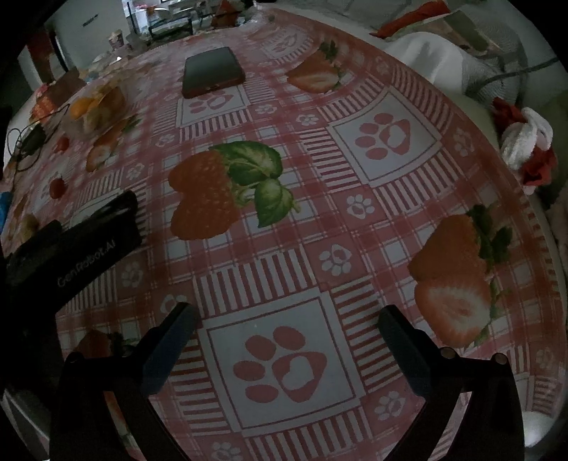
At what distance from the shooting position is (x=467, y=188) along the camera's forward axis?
0.102 meters

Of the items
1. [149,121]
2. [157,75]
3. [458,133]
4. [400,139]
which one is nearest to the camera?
[458,133]

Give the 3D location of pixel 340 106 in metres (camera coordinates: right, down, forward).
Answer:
(0.049, -0.124, 0.167)

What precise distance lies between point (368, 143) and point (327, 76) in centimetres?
10.5

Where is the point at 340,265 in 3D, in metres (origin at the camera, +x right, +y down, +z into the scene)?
(0.030, 0.013, 0.121)

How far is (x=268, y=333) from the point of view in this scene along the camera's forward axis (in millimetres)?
107

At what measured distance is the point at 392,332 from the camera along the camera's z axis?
8.9cm

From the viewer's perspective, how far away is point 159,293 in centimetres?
11.3

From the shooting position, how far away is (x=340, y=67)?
0.552ft

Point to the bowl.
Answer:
[98, 106]

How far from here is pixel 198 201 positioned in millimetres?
136

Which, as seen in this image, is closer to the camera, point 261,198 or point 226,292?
point 226,292

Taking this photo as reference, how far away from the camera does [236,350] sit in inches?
4.08

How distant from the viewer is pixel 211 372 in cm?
9.8

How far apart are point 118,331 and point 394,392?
0.171 metres

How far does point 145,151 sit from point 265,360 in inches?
7.69

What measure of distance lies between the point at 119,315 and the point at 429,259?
201 mm

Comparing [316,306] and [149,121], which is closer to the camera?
[316,306]
